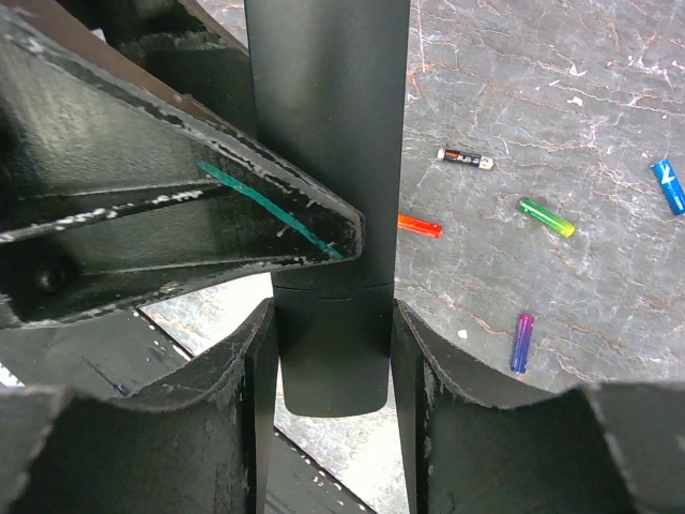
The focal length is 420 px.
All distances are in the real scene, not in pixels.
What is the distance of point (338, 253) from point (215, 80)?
79 millimetres

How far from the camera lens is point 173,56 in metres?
0.14

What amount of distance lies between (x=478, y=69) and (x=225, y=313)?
289 mm

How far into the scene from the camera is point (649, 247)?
30.8 centimetres

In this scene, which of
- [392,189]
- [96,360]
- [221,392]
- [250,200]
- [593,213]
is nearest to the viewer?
[221,392]

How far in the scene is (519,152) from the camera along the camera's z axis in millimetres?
327

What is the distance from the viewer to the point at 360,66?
97mm

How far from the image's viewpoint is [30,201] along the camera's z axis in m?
0.09

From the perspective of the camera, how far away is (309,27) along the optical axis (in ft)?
0.30

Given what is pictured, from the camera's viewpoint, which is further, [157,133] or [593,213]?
[593,213]

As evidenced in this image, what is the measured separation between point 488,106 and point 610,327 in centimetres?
19.3

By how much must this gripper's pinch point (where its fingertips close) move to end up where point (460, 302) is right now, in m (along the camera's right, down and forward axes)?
(0.095, 0.016, 0.174)

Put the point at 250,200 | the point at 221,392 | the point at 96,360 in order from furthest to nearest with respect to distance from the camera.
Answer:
the point at 96,360 > the point at 250,200 > the point at 221,392

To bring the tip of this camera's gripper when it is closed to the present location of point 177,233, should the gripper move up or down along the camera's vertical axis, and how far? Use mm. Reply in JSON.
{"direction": "up", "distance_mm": 24}

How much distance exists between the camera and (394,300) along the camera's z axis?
140mm

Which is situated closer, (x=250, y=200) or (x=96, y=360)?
(x=250, y=200)

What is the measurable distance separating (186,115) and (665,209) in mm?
354

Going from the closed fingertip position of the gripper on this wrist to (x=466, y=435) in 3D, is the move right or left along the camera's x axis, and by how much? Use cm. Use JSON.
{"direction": "right", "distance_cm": 1.9}

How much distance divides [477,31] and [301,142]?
0.31m

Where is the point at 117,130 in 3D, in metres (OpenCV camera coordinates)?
(-0.045, -0.026, 0.083)

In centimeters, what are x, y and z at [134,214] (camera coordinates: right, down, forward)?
(-4.7, -1.0, 9.4)

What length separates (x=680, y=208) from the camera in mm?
299

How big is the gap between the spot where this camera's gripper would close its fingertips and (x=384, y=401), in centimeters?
3.8

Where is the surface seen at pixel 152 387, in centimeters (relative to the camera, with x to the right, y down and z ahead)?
(-3.6, 2.4, 7.8)

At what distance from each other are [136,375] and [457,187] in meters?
0.31

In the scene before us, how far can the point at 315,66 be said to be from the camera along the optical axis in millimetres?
96

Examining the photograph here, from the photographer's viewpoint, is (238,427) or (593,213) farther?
(593,213)
